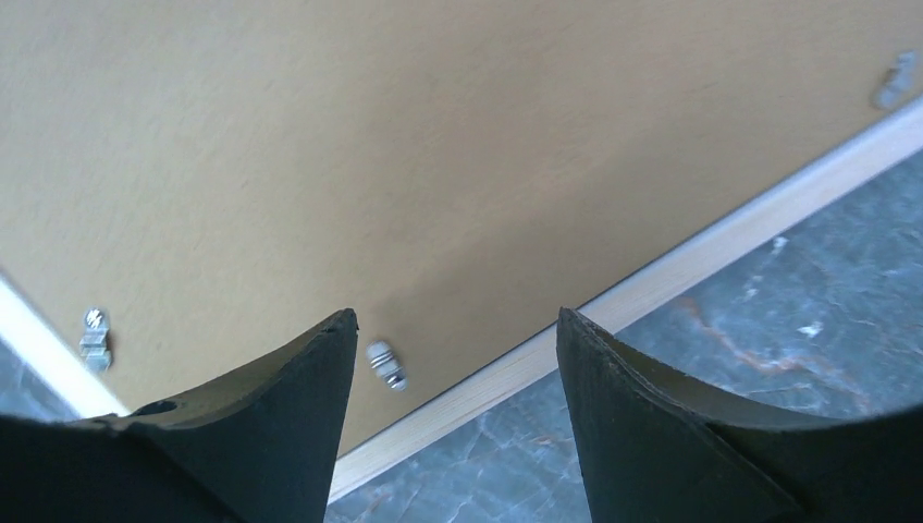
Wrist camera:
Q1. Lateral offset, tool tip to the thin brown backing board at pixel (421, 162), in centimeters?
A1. left 1.3

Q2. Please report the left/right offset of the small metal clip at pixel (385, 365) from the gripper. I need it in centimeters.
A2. left 2.9

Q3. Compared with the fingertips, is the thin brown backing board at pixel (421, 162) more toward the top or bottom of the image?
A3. top

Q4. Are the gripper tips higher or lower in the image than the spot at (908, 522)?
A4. higher

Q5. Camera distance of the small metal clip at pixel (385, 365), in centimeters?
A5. 19.1

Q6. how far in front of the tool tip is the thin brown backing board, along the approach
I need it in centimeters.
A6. 5.8

